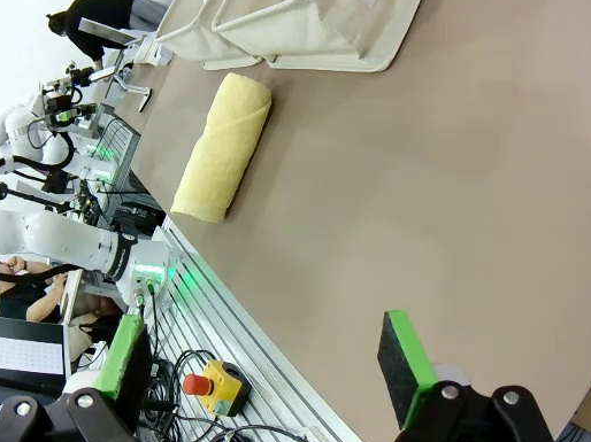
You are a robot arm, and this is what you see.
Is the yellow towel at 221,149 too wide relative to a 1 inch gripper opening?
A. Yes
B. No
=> A.
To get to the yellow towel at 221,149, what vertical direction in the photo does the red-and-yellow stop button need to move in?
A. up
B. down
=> A.
